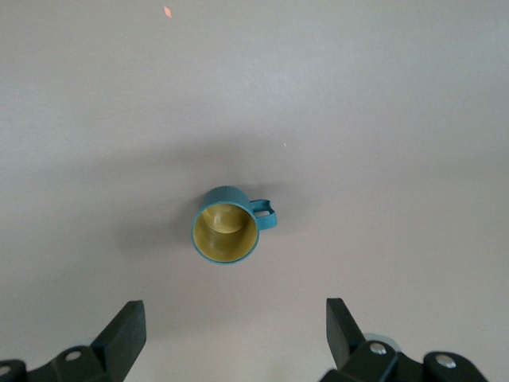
Operator: What is the fingertip distance to the cup near [228, 223]? No need to be exact.
Robot: 12 inches
Operator: Would you need to slide right to line up with the handle near [267, 222]? Return a boolean.
Robot: True
Operator: Distance from the jaw tips to the handle near [267, 222] along the approach axis? No need to be exact.
Robot: 10 inches
